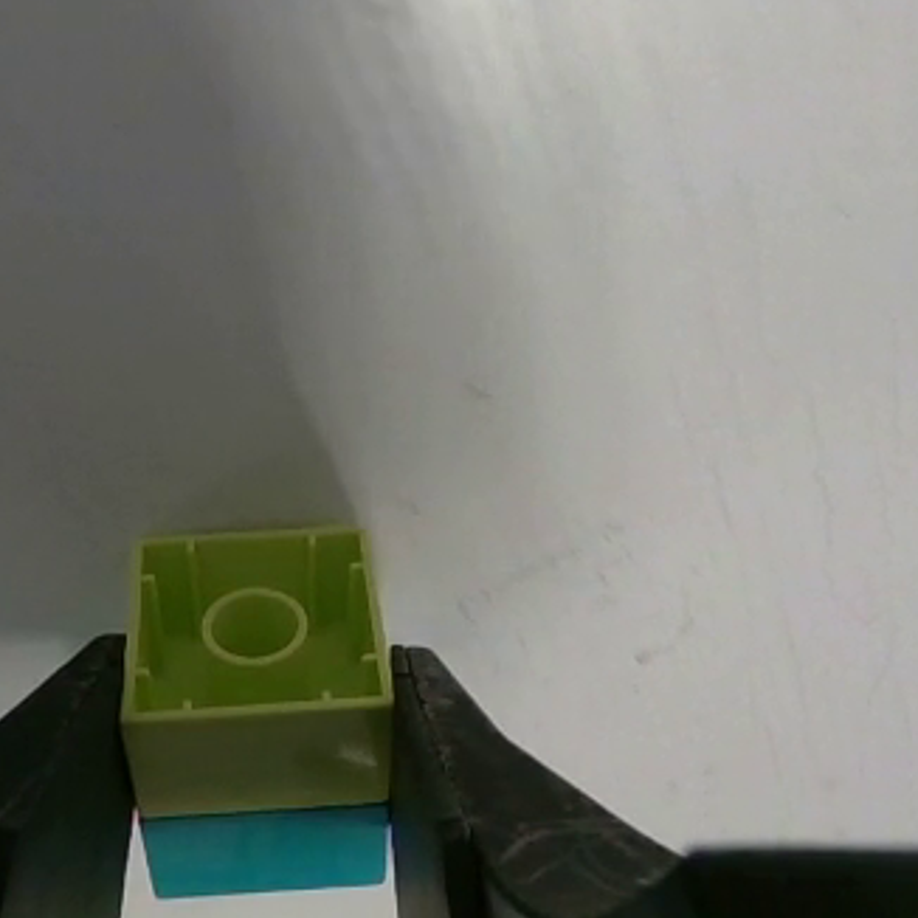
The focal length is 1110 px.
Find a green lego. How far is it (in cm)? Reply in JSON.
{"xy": [254, 711], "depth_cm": 12.7}
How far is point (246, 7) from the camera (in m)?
0.11
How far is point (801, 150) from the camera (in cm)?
12.8
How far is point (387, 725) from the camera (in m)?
0.13
